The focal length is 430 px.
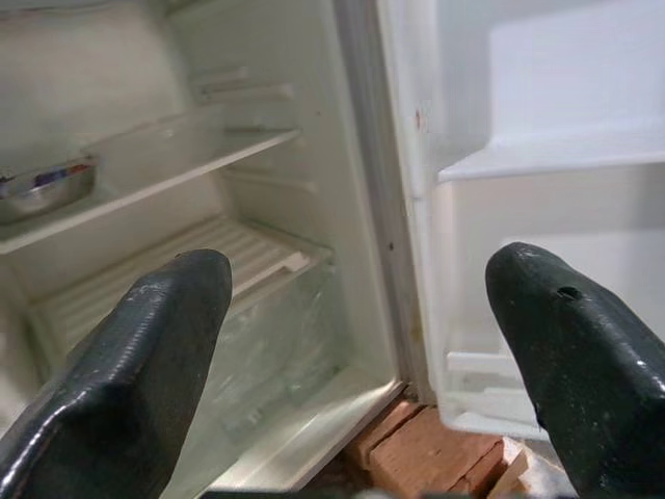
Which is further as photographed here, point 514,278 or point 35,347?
point 35,347

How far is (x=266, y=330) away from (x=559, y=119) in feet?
1.37

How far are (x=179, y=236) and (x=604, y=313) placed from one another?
694mm

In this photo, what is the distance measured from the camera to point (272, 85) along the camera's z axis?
1.701 ft

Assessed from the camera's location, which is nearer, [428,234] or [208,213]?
[428,234]

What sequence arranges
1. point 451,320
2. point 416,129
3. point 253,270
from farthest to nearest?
point 253,270 → point 451,320 → point 416,129

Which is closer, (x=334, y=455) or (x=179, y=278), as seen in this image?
(x=179, y=278)

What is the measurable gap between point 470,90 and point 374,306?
315mm

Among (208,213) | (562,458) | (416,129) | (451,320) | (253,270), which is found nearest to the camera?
(562,458)

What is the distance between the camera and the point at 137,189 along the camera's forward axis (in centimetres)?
40.8

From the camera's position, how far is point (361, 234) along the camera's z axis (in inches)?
21.30

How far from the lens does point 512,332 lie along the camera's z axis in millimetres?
91

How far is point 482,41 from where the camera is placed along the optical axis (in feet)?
1.20

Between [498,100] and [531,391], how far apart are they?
36.9 cm

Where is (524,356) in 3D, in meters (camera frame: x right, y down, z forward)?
(0.039, 0.021, 0.086)

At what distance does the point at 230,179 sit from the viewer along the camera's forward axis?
707 mm

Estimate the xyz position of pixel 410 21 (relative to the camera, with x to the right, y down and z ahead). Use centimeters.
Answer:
(5.8, -17.6, 31.9)

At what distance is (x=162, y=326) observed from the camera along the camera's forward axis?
0.07 meters

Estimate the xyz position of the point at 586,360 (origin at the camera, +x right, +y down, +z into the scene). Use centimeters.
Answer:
(4.1, 1.8, 6.8)

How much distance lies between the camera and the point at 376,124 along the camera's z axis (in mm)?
442

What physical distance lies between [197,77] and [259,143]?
0.24m

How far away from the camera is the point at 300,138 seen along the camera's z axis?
53.1 cm

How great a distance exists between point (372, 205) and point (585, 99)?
0.24 metres
